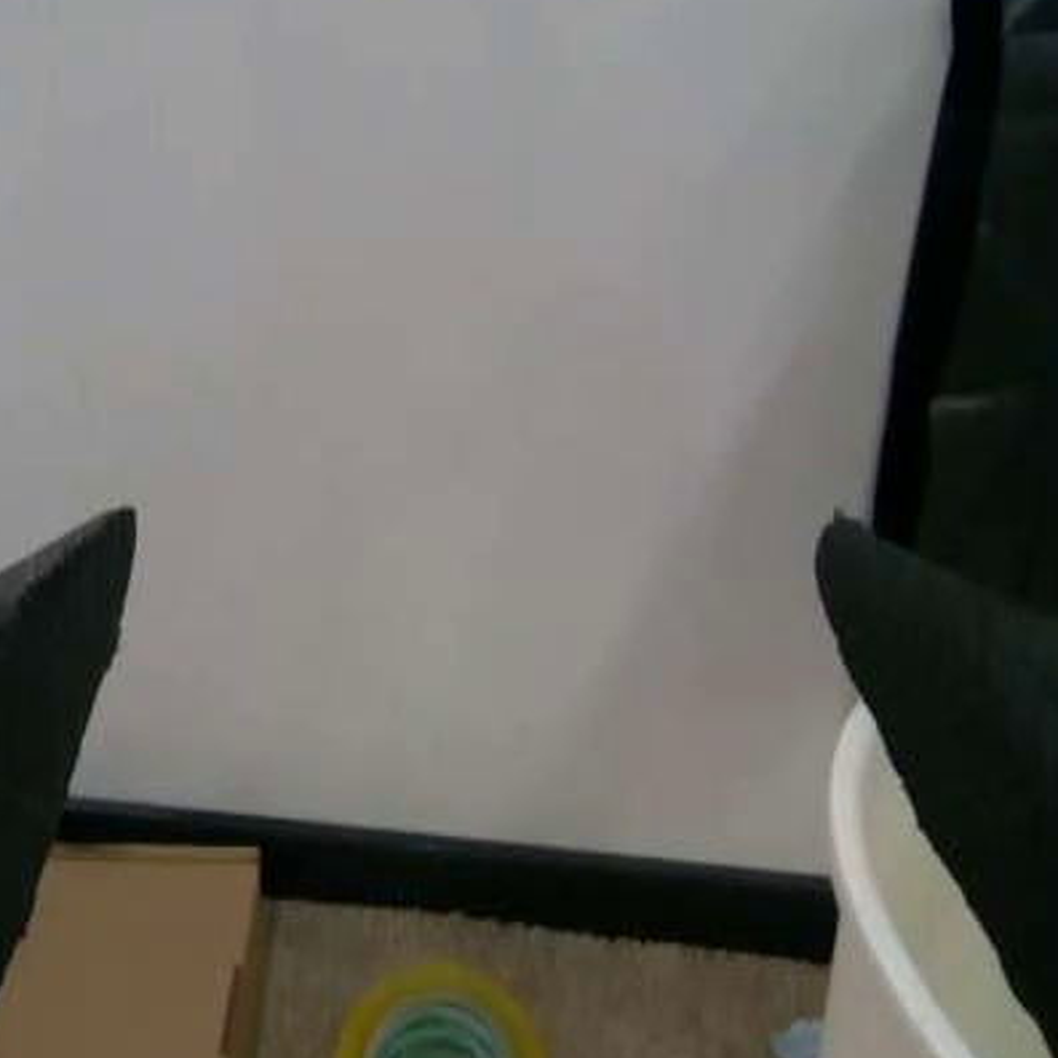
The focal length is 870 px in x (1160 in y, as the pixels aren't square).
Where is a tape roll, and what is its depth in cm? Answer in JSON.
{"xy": [444, 1016], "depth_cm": 52.6}
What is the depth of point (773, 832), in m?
0.578
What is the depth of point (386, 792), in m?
0.603
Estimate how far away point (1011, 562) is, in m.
0.455
